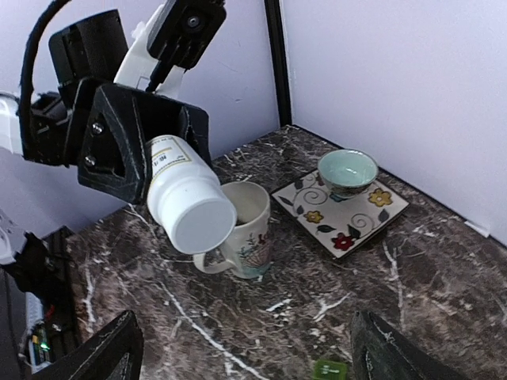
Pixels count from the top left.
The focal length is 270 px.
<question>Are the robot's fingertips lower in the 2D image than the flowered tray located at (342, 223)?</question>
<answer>Yes</answer>
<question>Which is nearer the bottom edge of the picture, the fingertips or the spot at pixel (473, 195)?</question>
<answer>The fingertips</answer>
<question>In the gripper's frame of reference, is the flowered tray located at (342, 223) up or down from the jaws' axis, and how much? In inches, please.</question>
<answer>Down: 6.7 inches</answer>
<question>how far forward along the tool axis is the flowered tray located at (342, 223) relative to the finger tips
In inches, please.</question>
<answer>Roughly 13.3 inches</answer>
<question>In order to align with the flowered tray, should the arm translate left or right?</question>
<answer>Right</answer>
